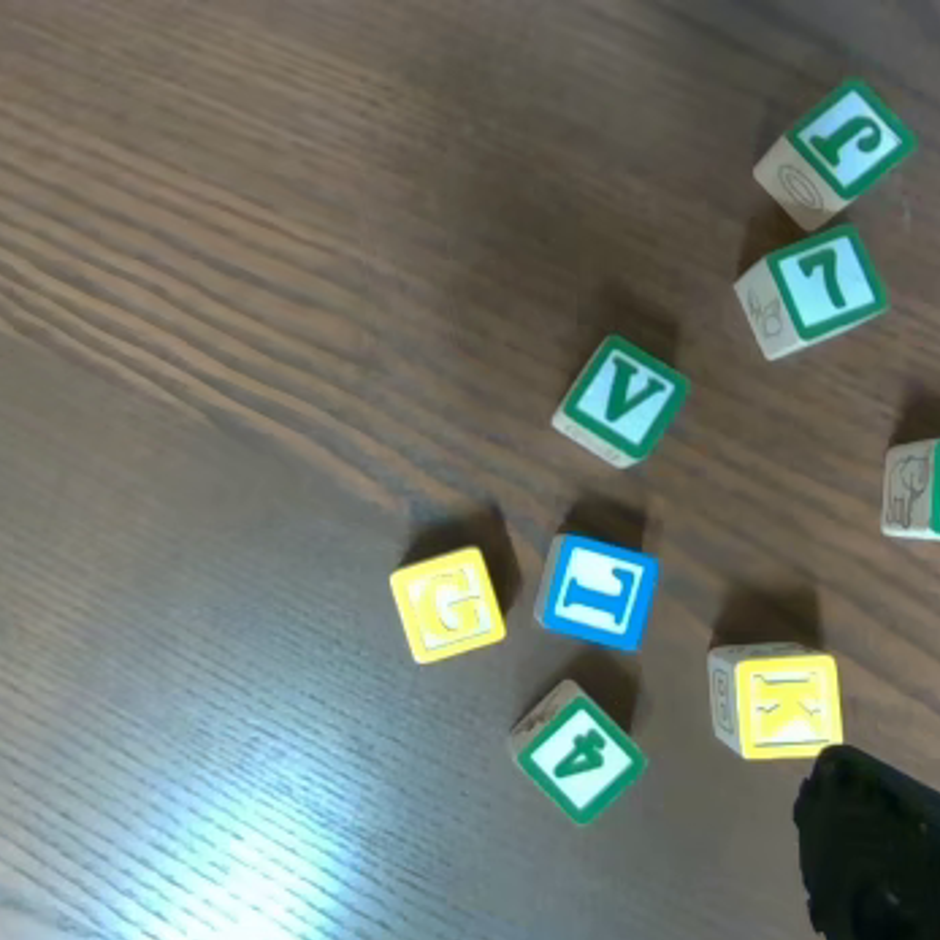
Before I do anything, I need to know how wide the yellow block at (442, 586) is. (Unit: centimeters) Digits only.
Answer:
3.0
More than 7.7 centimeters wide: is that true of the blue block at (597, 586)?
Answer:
No
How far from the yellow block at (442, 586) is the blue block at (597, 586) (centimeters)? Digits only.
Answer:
4.7
